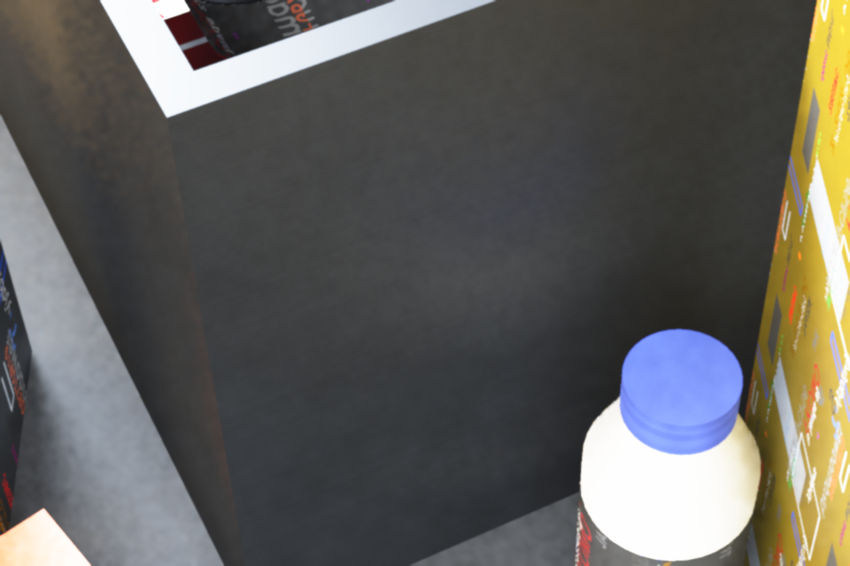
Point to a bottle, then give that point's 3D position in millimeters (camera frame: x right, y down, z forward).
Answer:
[670, 461], at (62, 45, 510)

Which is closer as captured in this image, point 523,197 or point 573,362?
point 523,197

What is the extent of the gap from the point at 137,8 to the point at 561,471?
0.228 meters

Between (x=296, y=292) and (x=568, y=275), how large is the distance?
0.085m

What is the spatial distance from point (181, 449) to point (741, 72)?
209mm

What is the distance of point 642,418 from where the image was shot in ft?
1.647

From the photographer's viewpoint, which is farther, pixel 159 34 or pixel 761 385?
pixel 761 385

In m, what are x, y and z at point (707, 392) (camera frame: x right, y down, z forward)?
(0.070, 0.027, 0.503)

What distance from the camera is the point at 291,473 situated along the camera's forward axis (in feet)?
1.800

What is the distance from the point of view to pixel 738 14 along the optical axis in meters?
0.494

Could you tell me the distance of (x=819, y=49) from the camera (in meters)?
0.457

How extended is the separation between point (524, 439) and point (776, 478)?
0.082m

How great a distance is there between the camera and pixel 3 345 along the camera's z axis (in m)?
0.623

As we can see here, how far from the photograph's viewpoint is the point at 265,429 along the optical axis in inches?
20.80

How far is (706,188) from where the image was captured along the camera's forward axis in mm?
541

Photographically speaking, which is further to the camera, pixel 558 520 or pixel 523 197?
pixel 558 520

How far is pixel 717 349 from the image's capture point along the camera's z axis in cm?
51.1

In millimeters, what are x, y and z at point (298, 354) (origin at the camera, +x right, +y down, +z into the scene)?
(-32, 18, 511)
